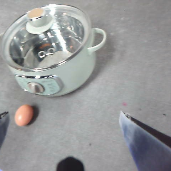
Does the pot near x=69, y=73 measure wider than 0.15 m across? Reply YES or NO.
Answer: YES
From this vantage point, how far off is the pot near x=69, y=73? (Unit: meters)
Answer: ~0.371 m
